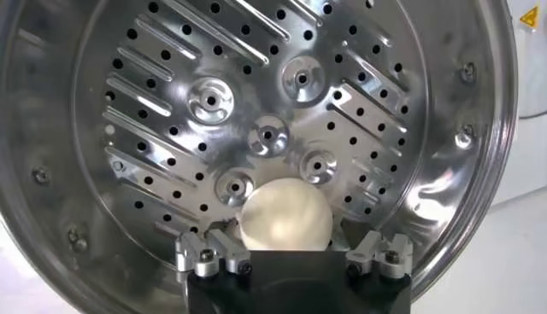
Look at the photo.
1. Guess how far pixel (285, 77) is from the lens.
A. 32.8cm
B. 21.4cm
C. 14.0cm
B
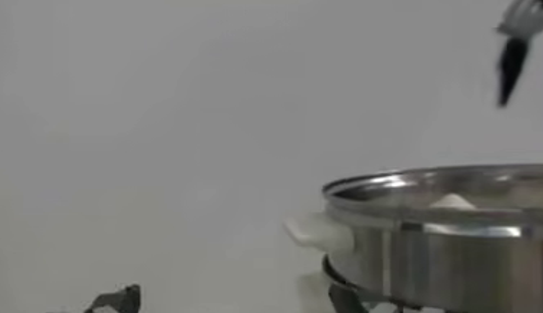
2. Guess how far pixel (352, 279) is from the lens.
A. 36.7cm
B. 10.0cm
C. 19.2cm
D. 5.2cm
A
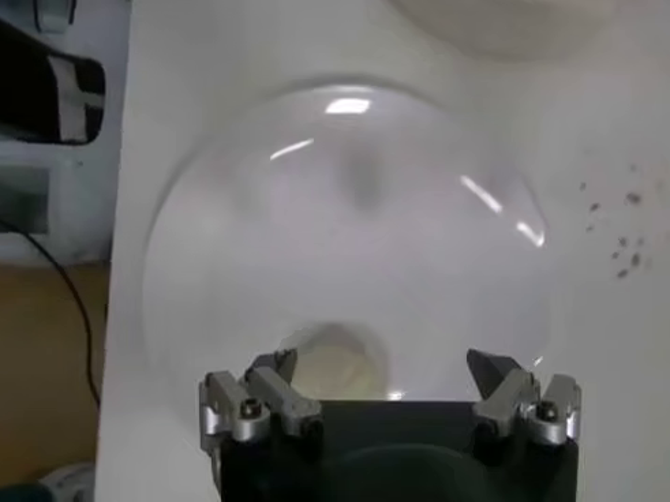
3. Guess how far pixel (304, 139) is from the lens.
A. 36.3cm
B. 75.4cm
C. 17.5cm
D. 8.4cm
A
